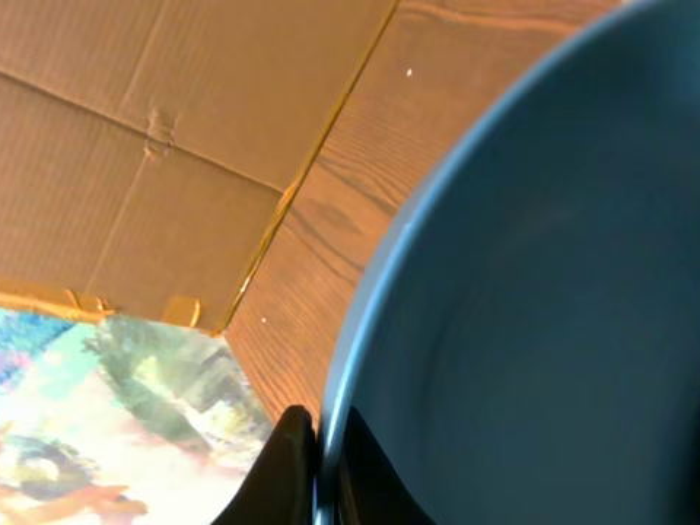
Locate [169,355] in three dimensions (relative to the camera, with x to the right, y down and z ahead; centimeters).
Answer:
(-25.0, 12.8, 64.1)

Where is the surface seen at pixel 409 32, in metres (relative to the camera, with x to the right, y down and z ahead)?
(0.064, -0.252, 0.522)

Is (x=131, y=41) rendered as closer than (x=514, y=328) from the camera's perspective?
No

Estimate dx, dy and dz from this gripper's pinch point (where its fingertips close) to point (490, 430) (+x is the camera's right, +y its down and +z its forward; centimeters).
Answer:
(4.7, 1.5, 4.5)

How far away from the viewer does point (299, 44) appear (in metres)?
0.518

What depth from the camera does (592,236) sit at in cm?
14.2

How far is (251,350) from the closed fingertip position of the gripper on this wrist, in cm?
49.6

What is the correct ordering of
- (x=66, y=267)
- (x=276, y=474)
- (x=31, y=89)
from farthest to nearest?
(x=66, y=267) > (x=31, y=89) > (x=276, y=474)

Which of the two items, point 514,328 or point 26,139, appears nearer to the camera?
point 514,328

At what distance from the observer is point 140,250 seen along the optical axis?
1.750ft

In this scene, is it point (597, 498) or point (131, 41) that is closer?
point (597, 498)

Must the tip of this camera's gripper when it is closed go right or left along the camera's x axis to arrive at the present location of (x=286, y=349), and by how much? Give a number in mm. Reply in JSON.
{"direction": "left", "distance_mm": 65}

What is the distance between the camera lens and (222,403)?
73.1 cm

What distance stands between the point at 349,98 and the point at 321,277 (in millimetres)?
221

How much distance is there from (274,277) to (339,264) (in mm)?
114

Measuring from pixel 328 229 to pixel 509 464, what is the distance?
1.314 ft

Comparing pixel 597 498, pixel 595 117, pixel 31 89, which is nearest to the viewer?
pixel 595 117

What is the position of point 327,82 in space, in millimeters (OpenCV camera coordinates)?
(-28, -211, 555)

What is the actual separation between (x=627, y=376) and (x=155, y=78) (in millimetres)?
467

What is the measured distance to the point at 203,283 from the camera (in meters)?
0.597

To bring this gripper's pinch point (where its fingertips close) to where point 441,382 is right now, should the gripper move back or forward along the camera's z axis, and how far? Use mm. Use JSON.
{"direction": "forward", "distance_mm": 34}

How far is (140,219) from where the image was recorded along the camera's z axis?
1.692 ft

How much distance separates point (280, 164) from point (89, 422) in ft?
1.423

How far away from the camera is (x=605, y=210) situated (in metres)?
0.141

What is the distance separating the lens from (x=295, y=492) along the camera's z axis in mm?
61

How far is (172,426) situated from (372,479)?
72.5 centimetres

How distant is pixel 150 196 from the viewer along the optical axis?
51.0cm
